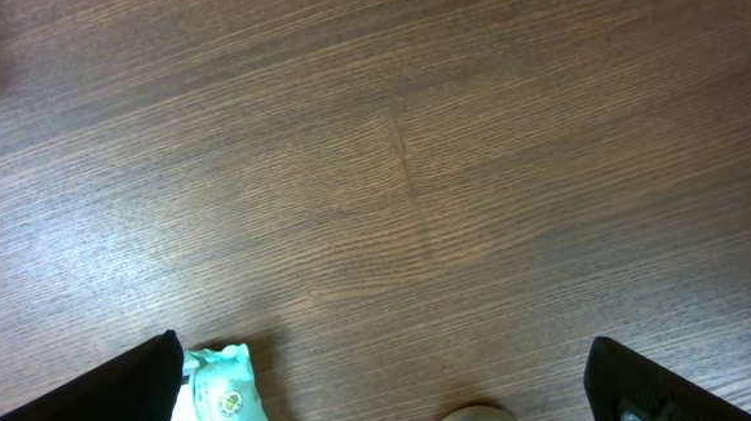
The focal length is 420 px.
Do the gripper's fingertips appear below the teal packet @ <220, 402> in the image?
No.
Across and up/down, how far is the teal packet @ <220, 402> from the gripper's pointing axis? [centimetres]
It's 8.5 centimetres to the left and 11.1 centimetres down.
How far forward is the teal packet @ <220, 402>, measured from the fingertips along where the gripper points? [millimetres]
Approx. 80 millimetres.
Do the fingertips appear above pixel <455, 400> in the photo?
Yes.
